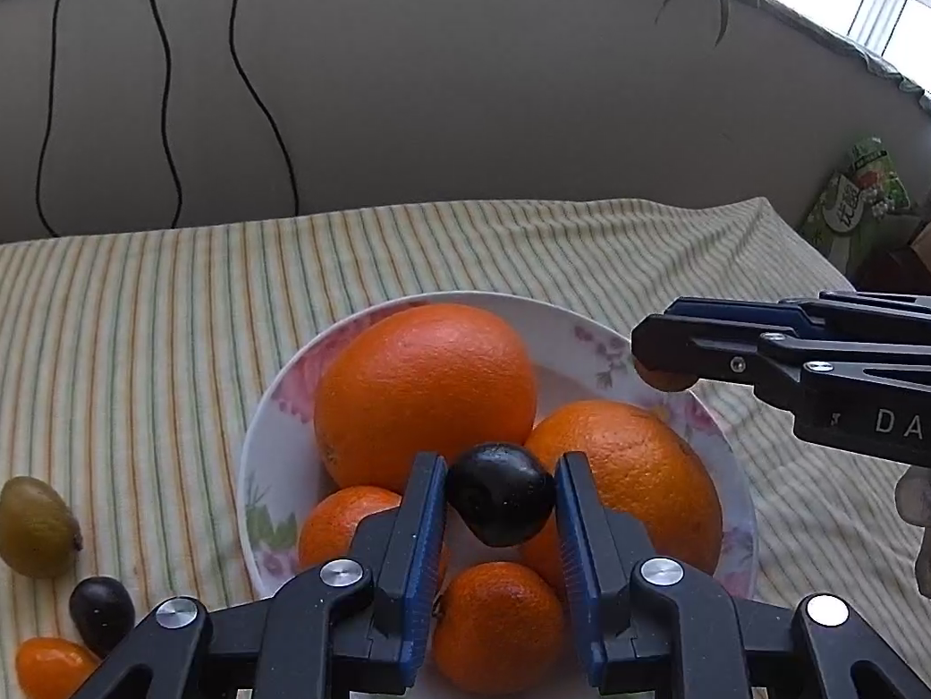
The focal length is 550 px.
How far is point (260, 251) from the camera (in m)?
0.265
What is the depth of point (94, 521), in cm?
14.6
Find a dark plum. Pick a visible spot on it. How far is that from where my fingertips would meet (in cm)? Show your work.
Where the fingertips would meet: pixel (499, 467), depth ≈ 13.1 cm
Dark plum: pixel (499, 493), depth ≈ 11.1 cm
Forward = object depth - fingertip depth = 11.1 - 13.1 = -2.0 cm
Right of the fingertips ≈ 0.0 cm
Down from the fingertips ≈ 0.1 cm
Total distance = √(forward² + right² + down²) = √((-2.0)² + 0.0² + 0.1²) = 2.0 cm
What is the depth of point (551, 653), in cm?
12.2
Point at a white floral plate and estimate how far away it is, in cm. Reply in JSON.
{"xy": [280, 439], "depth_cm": 16.4}
